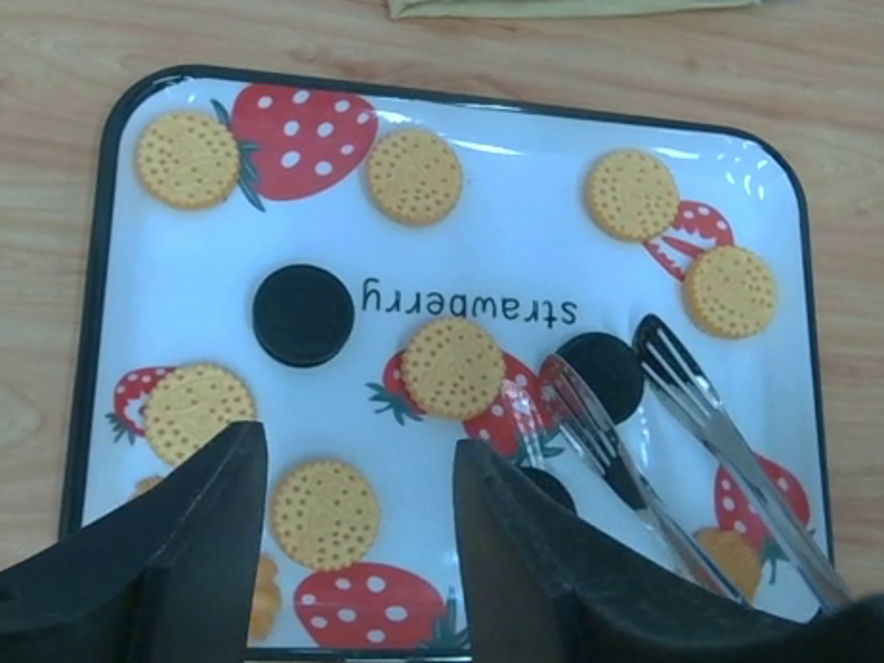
Query: Suppose two grippers wait at opposite side edges of the image. Which one, right or left, has the longer reach to the black cookie seen at (304,300)?
Result: Right
Query: With a dark bar growing down from the image's top, would the black cookie seen at (304,300) stay uncovered longer than the golden cookie seen at (321,509)?
Result: No
